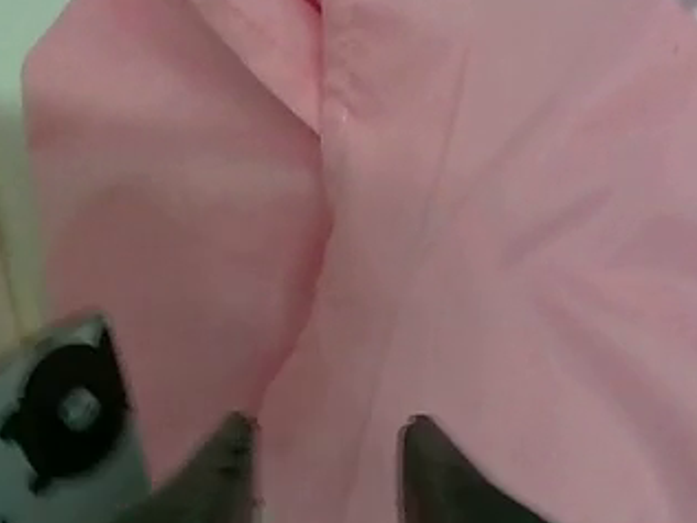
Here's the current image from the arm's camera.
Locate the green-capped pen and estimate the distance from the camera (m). There isn't a green-capped pen in this view.
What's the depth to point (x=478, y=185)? 0.266 m
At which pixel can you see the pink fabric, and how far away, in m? (x=548, y=205), 0.274 m
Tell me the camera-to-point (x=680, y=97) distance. 0.281 m
